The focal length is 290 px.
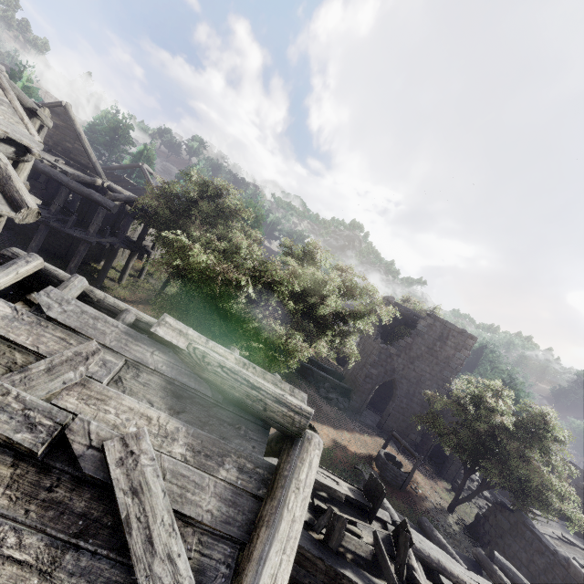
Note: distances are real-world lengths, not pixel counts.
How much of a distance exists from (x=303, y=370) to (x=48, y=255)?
1873 centimetres

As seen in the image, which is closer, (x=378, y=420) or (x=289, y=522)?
(x=289, y=522)

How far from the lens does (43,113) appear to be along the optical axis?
1123 centimetres

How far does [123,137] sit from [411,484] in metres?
51.9

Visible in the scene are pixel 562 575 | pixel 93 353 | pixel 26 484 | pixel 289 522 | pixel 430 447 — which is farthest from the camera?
pixel 430 447

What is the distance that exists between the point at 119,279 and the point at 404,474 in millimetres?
21702

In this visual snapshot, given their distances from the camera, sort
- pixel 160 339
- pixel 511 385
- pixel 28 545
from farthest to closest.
pixel 511 385 → pixel 160 339 → pixel 28 545

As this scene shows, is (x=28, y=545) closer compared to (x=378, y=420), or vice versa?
(x=28, y=545)

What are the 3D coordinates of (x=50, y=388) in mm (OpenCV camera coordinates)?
(-2380, 949, 2879)

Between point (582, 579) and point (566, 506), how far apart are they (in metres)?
4.67

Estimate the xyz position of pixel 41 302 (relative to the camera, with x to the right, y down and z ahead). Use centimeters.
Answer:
(-293, 12, 342)

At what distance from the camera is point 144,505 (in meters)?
2.54

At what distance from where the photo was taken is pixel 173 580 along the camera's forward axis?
2348 millimetres

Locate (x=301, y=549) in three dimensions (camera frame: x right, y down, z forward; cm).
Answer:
(19, 523, 593)

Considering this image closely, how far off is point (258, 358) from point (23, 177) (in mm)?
9642

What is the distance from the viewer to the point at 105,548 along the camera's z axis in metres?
2.36

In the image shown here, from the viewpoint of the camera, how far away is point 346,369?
27.2 m

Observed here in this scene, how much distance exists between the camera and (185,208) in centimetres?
1855

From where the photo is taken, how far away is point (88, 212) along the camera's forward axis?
60.3 ft

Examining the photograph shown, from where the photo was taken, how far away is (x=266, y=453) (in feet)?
18.8

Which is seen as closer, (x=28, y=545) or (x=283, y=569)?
(x=28, y=545)

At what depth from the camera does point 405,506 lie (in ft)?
44.9

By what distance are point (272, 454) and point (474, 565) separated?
10.7m
